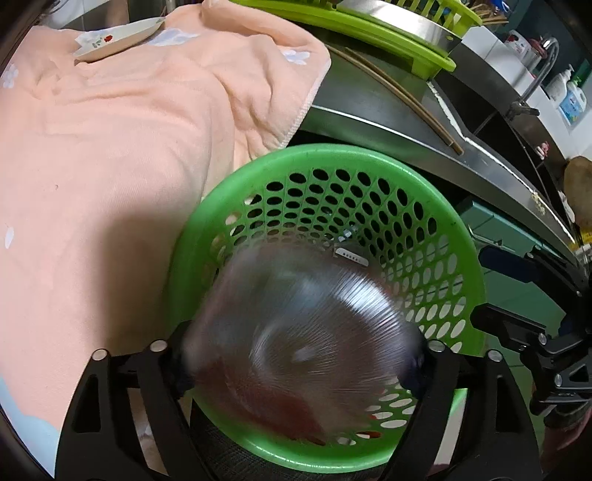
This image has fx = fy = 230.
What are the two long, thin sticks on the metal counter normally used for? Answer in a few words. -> Picking up food
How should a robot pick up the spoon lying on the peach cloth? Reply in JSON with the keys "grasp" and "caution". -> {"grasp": "hold it gently by the handle", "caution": "avoid squeezing hard or dropping it, as it may chip"}
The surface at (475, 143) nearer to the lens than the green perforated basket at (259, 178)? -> no
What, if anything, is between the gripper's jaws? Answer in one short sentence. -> A shiny, see-through object blurred by motion is between the jaws.
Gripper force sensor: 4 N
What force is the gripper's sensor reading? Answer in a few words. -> 4 N
